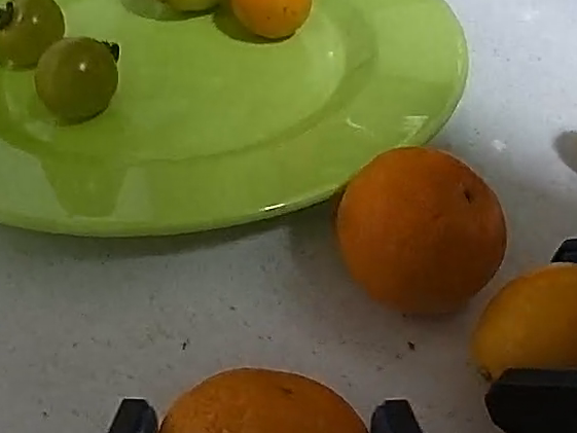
To keep the bigger orange near (x=421, y=226) from colliding with the smaller yellow-orange fruit near (x=549, y=319), which sideways direction in the image should it not be moved, left or right? Format: JSON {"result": "right"}
For a narrow frame that holds only half the photo, right or left, which half should go in so the bigger orange near (x=421, y=226) is excluded? Format: JSON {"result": "left"}
